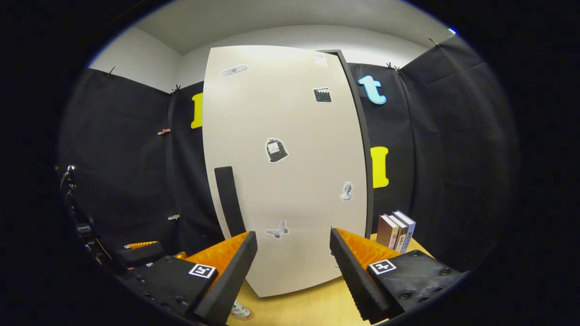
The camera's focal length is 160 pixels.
Operator: what depth is the point at (288, 175) at
Report lengths in m. Answer in JSON.
Robot: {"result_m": 0.320}
Operator: what depth is the point at (368, 109) at
Report lengths in m. Answer in JSON.
Robot: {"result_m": 0.897}
Operator: what depth is the point at (326, 144) at
Report lengths in m. Answer in JSON.
Robot: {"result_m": 0.335}
Operator: what depth is the point at (318, 199) at
Report lengths in m. Answer in JSON.
Robot: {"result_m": 0.334}
Operator: what depth is the point at (377, 163) at
Report lengths in m. Answer in JSON.
Robot: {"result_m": 0.913}
Operator: what depth is the point at (273, 100) at
Report lengths in m. Answer in JSON.
Robot: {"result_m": 0.310}
Operator: Camera distance of the point at (332, 225)? Report lengths in m. Answer in JSON.
Robot: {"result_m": 0.343}
